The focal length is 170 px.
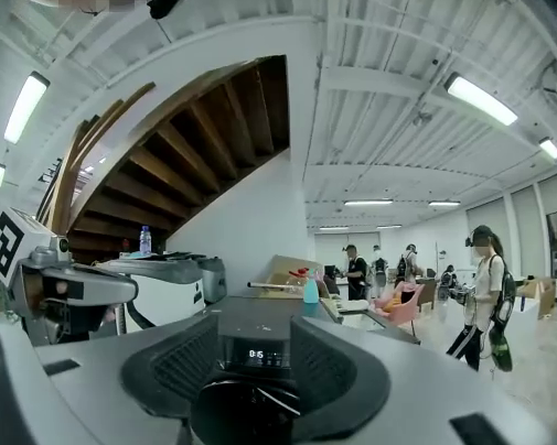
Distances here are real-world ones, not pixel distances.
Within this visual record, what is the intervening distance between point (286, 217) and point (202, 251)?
115.2 centimetres

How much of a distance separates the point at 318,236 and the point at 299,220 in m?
3.548

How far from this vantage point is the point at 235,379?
1.265 feet

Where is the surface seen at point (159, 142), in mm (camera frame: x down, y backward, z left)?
(-625, -1005, 862)

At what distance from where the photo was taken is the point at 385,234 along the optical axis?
5031 millimetres

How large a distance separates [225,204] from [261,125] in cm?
101.8

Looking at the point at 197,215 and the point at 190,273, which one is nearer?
the point at 190,273

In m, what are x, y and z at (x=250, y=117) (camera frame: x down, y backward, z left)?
(-1.017, -1.468, 0.237)

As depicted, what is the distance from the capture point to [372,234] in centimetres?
545.9

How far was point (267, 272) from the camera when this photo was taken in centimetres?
193.9

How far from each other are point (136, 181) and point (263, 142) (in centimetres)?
138.5

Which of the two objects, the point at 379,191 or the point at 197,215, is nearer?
the point at 197,215

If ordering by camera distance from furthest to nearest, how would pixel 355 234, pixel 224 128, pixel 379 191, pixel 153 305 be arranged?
pixel 355 234 → pixel 379 191 → pixel 224 128 → pixel 153 305

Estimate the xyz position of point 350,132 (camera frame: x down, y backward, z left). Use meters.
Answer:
(-1.166, -2.025, -0.947)

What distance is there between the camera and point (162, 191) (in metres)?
1.479

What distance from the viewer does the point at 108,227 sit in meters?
1.160

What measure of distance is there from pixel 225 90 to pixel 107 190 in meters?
1.241

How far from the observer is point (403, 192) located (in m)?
3.789

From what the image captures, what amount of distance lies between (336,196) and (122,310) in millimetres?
4462

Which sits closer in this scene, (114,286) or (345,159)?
(114,286)

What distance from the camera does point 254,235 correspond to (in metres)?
2.007

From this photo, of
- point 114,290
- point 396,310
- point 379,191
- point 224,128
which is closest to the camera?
point 114,290

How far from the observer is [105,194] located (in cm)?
97.0
